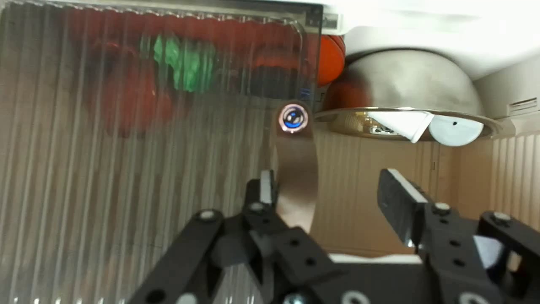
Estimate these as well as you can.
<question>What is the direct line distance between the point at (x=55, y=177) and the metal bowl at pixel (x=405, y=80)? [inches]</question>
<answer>Straight line: 11.0 inches.</answer>
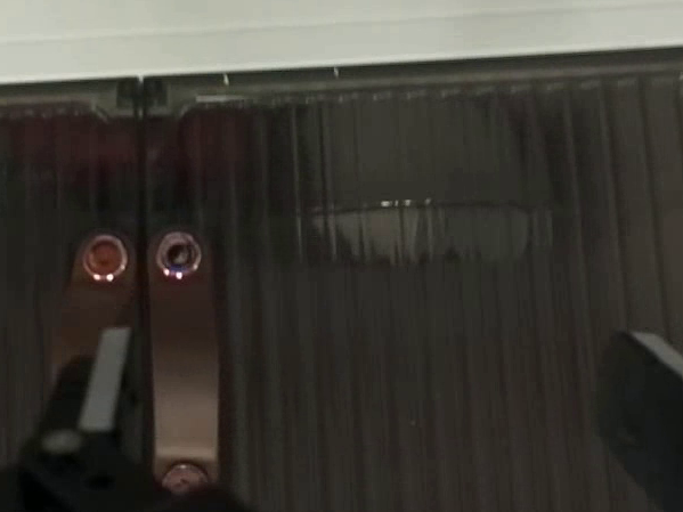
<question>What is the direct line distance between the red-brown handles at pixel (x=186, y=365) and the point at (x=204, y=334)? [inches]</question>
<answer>Straight line: 0.5 inches.</answer>
